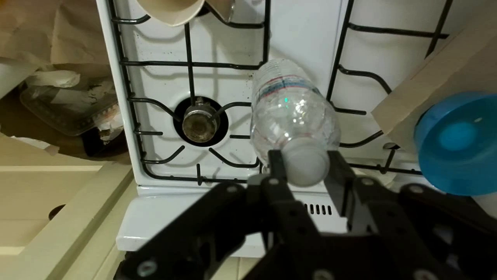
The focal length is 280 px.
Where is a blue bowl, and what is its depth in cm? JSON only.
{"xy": [456, 126], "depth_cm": 32.8}
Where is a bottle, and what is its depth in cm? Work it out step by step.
Position in the image: (294, 125)
Endpoints: (256, 152), (323, 97)
Size in pixels = √((323 − 256)² + (152 − 97)²) = 87 px
Actual size ≈ 5.9 cm
Distance = focal length × actual size ÷ size in pixels = 280 × 5.9 ÷ 87 = 19.0 cm
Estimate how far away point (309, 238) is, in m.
0.08
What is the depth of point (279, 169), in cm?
14.3
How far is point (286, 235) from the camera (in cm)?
8.6
